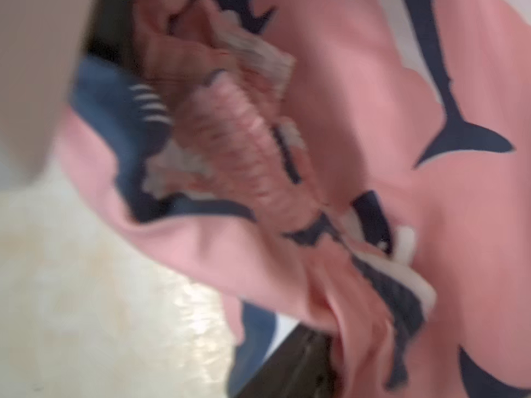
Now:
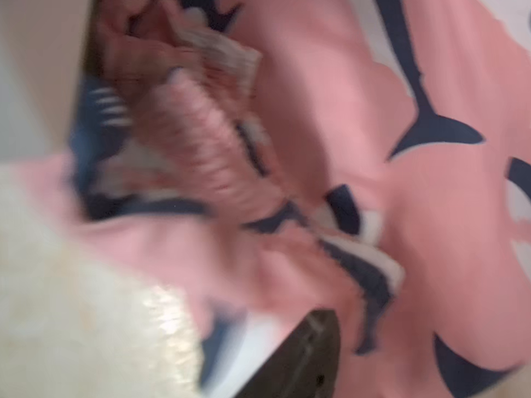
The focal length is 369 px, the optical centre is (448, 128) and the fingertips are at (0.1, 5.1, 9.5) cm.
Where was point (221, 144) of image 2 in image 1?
[262, 150]
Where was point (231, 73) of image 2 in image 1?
[266, 76]
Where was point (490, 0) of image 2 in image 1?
[522, 5]
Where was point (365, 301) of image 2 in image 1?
[395, 328]
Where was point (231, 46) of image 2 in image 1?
[268, 49]
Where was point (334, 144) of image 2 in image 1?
[362, 149]
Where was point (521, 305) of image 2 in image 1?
out of view
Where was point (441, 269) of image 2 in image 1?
[468, 280]
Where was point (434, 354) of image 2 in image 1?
[459, 369]
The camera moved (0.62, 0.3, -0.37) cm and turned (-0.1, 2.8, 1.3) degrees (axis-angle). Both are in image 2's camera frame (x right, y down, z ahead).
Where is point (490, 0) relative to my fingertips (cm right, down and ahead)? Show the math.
Match in image 1: (522, 5)
Lens distortion: small
Without the rotation = (522, 5) rotated by (0.1, -2.8, -1.3) degrees = (501, 4)
Disparity in x = 501 - 490 = 11 px
Pixels from centre = 501 - 448 = 53 px
Depth = (focal length · move right - pixels from centre · move ahead) / disparity = (369 · 0.62 - 53 · (-0.37)) / 11 = (228.78 - (-19.61)) / 11 = 248.39 / 11 = 22.6 cm
Right of the camera ≈ 2.6 cm
Down from the camera ≈ -7.3 cm
From the fingertips = (right, down, depth) - fingertips = (2.6, -7.3, 22.6) - (0.1, 5.1, 9.5) = (2.5, -12.4, 13.1) cm
Between the fingers? no
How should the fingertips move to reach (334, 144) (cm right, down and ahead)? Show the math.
Match in image 1: (362, 149)
Lens distortion: small
Without the rotation = (362, 149) rotated by (0.1, -2.8, -1.3) degrees = (343, 151)
Disparity in x = 343 - 334 = 9 px, too small to triangulate
Depth ≈ 18.2 cm
Right of the camera = (x - centre x) · depth / focal length = (334 - 448) · 18.2 / 369 = -5.6 cm
Down from the camera = (y - centre y) · depth / focal length = (144 - 128) · 18.2 / 369 = 0.8 cm
From the fingertips = (right, down, depth) - fingertips = (-5.6, 0.8, 18.2) - (0.1, 5.1, 9.5) = (-5.7, -4.3, 8.7) cm
Between the fingers? no
